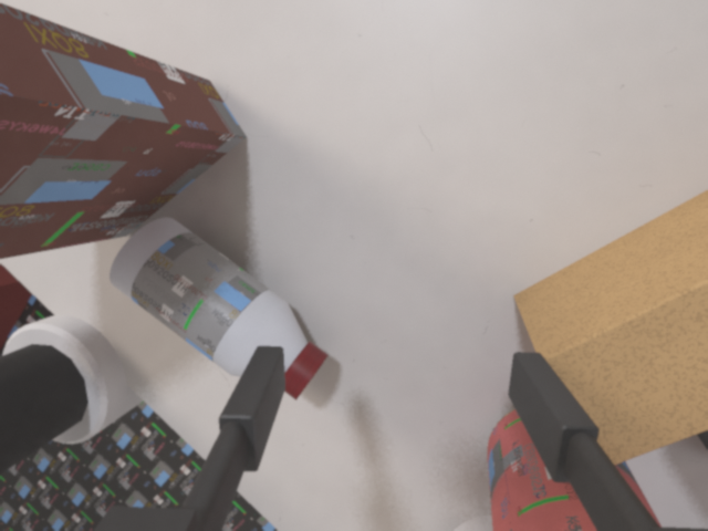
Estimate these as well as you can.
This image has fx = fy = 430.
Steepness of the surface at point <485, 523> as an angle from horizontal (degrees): 90 degrees
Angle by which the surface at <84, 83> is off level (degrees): 90 degrees
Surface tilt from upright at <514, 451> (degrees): 0 degrees
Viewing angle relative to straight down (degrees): 18 degrees
